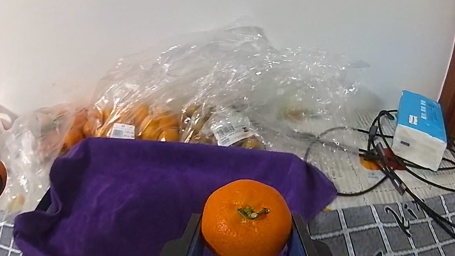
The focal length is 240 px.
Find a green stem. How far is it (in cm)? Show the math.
Position in the image: (247, 212)
Endpoints: (238, 211), (264, 214)
Apparent size = √((264 - 238)² + (214 - 211)²) = 26 px
Physical size ≈ 1.1 cm
Depth = focal length · physical size / apparent size = 240 · 1.1 / 26 = 10.2 cm
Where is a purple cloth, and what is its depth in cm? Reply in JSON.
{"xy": [148, 190], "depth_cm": 29.3}
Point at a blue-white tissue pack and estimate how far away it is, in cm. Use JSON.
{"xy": [420, 129], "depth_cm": 28.3}
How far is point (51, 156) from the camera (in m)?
0.302
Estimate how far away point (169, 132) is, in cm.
35.4
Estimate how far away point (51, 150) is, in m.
0.307
